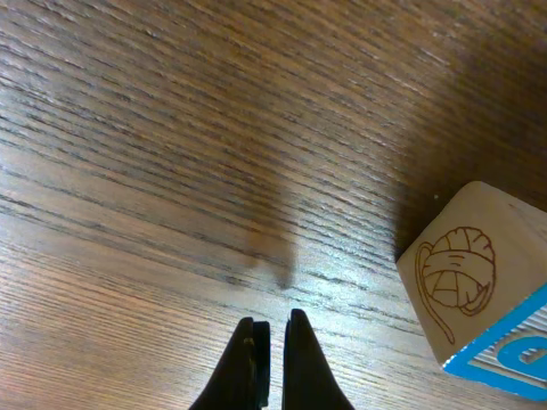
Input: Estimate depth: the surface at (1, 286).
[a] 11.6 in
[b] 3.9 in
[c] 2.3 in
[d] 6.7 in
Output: b
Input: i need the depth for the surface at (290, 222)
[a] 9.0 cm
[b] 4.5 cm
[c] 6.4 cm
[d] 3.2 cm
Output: a
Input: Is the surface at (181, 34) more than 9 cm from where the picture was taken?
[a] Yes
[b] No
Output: b
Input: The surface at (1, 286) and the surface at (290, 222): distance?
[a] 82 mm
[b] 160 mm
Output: a
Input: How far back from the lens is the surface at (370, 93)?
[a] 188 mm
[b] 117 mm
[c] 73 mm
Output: c
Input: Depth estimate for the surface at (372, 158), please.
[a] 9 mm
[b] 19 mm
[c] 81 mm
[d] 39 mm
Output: c
